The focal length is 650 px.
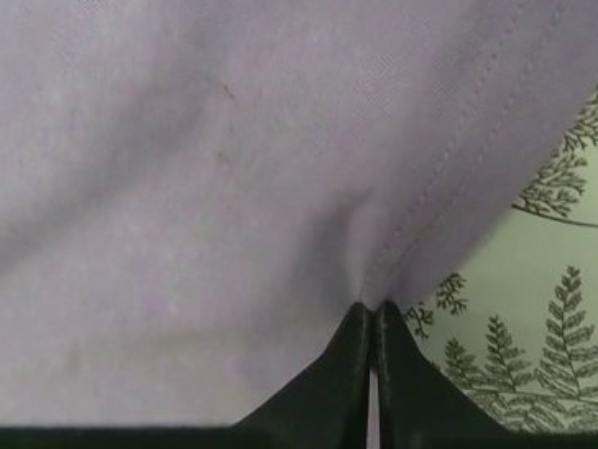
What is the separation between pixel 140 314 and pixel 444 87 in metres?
0.095

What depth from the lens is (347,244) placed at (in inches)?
5.59

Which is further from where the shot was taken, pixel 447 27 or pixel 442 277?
pixel 442 277

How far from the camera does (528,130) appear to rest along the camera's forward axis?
0.120m

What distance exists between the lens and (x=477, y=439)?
3.2 centimetres

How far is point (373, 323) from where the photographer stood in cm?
13.0

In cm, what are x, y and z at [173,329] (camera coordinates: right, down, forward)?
(-3.1, 2.6, 16.7)

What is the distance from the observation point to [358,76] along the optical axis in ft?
0.409

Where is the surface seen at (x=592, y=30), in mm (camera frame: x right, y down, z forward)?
(52, -35, 109)

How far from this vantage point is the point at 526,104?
11.8 centimetres

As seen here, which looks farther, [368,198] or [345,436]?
[368,198]

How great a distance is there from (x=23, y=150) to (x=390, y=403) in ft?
0.349

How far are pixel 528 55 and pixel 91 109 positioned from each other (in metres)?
0.090

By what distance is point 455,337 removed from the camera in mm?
146

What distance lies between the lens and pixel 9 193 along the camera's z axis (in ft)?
0.520

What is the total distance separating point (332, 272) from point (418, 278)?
0.019 meters

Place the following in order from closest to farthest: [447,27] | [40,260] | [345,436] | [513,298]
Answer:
[345,436] → [447,27] → [513,298] → [40,260]

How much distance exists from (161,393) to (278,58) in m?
0.099

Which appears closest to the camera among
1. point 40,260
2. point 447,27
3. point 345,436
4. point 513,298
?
point 345,436

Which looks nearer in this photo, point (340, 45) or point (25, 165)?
point (340, 45)

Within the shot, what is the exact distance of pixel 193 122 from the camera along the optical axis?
0.140 m

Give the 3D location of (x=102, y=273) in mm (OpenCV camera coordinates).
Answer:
(-48, 12, 166)

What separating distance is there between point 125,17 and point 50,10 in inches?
0.69
